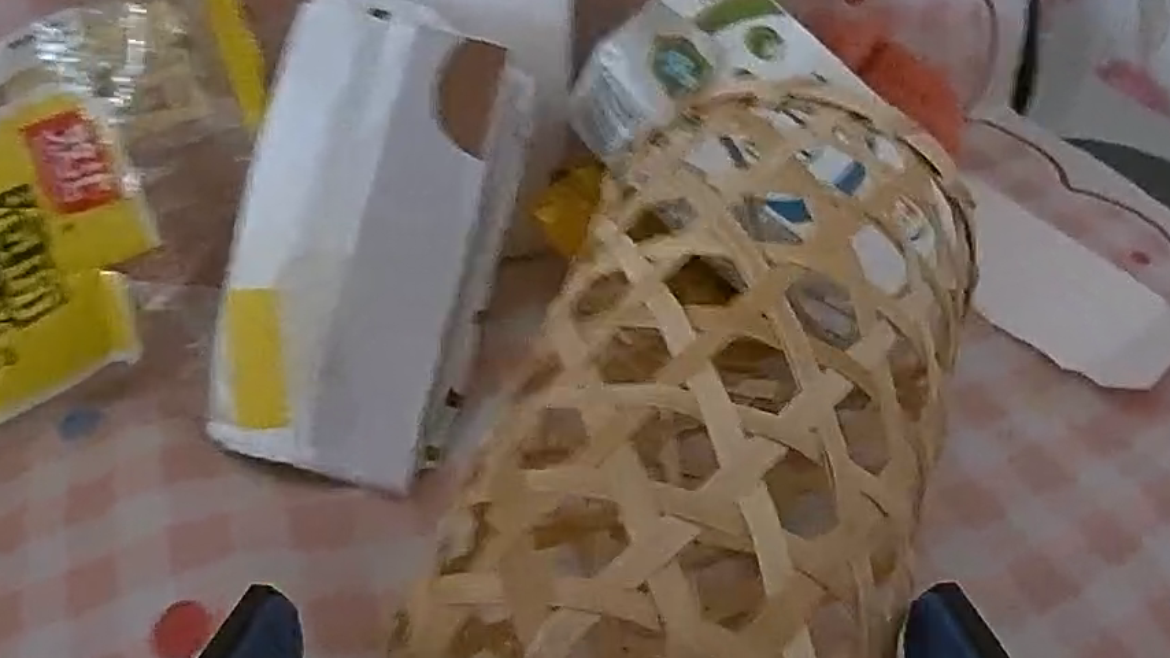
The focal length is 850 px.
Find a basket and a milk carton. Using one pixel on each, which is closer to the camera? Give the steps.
Basket: pixel (688, 481), depth ≈ 10.6 cm
Milk carton: pixel (702, 55), depth ≈ 23.2 cm
Compare the depths: 10.6 < 23.2
Closer to the camera: basket
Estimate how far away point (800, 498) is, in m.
0.104
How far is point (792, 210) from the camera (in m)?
0.143
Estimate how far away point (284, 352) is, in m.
0.195
